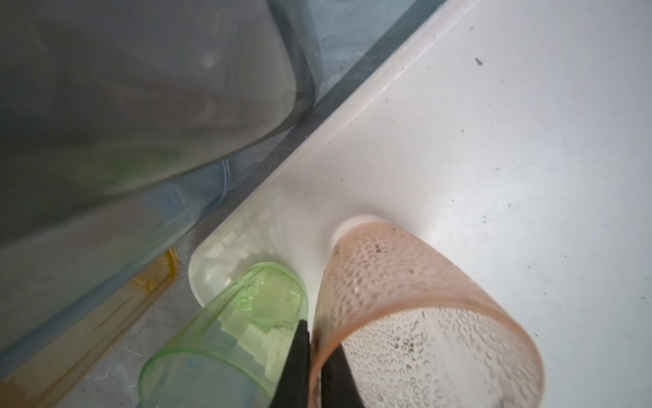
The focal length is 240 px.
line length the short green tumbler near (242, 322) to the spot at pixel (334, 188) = 8 centimeters.
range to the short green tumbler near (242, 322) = 11 centimeters.
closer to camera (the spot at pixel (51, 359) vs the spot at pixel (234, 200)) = The spot at pixel (51, 359).
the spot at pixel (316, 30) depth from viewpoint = 12 centimeters.
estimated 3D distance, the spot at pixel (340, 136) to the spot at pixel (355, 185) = 3 centimeters.
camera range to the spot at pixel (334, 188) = 14 centimeters.
